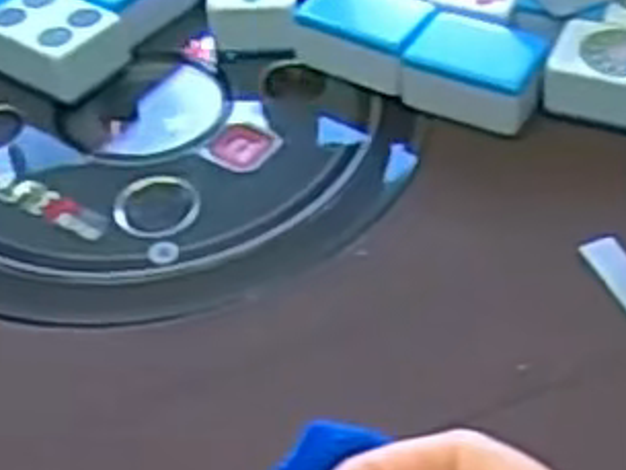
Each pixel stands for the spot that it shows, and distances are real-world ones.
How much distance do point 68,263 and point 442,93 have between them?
0.526 feet

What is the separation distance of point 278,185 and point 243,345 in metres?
0.078

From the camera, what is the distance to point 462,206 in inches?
19.59

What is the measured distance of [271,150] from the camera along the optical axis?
524 millimetres

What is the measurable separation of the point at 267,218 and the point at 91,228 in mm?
66

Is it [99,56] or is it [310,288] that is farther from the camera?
[99,56]

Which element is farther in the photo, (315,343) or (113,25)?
(113,25)

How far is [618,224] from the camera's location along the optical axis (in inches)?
18.93

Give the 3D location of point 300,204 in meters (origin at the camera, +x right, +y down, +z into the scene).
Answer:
(-0.005, -0.012, 0.507)

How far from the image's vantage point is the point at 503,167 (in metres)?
0.510

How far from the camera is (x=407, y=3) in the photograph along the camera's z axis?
1.792ft

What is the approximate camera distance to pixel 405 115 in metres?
0.536

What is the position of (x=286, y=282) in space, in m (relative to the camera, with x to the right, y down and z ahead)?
(-0.009, 0.017, 0.479)

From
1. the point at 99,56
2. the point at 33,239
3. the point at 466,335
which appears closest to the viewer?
the point at 466,335

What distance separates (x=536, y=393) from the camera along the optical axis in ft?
1.419

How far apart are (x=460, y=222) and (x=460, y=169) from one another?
0.030m

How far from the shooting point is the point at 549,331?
0.450 metres

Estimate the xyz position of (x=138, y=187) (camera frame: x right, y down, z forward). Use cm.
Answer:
(-6.7, -1.8, 51.3)

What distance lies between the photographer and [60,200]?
0.514 metres

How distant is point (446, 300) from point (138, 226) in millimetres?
122

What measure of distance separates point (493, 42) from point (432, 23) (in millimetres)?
28

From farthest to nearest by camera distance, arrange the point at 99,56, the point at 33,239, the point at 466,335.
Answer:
1. the point at 99,56
2. the point at 33,239
3. the point at 466,335

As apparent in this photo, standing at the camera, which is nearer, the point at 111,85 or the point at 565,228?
the point at 565,228
